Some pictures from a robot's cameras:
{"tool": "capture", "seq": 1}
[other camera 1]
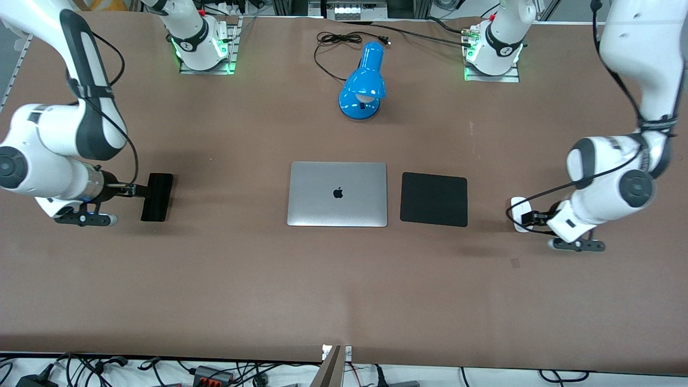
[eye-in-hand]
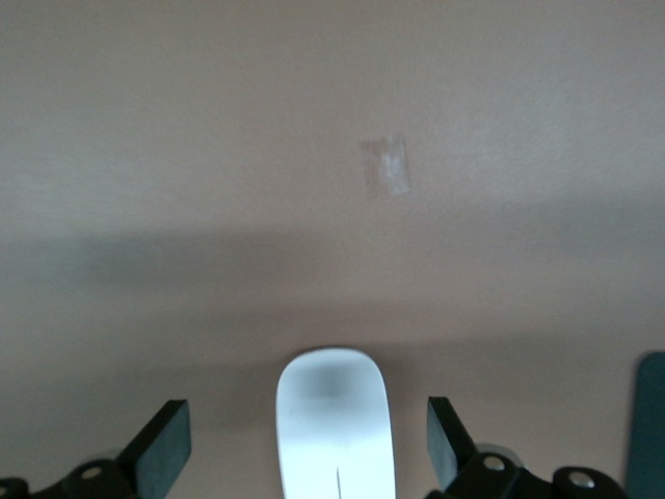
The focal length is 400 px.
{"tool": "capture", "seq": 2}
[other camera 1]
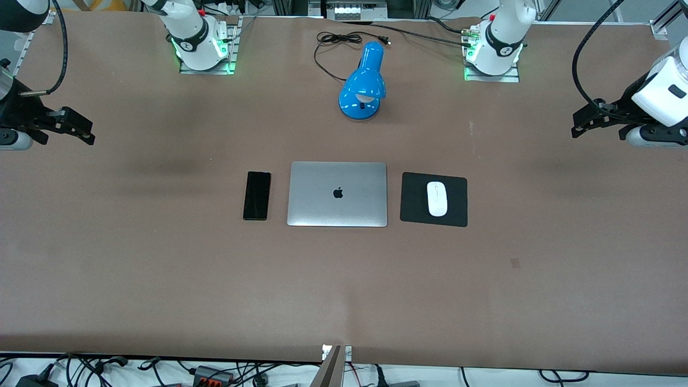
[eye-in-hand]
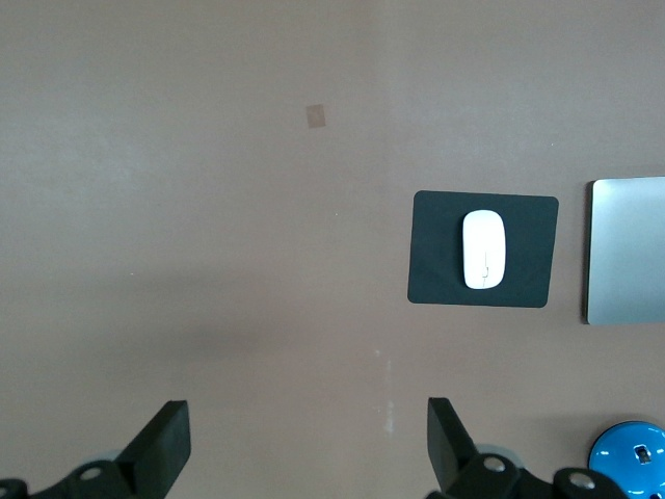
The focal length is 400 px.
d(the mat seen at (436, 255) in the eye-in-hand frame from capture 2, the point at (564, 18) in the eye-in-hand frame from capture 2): 35.8 cm
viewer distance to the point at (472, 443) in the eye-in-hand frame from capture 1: 11.7 cm
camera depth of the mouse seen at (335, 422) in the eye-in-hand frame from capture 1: 21.1 cm
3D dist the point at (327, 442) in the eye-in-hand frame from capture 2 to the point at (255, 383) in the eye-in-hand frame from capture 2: 14.6 cm
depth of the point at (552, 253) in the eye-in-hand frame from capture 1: 21.4 cm
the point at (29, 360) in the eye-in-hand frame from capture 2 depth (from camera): 59.6 cm
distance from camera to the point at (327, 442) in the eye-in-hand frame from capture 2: 61.6 cm
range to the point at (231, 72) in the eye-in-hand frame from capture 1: 20.2 cm
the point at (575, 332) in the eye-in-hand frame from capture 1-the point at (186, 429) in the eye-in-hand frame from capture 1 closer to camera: The point at (186, 429) in the eye-in-hand frame from capture 1
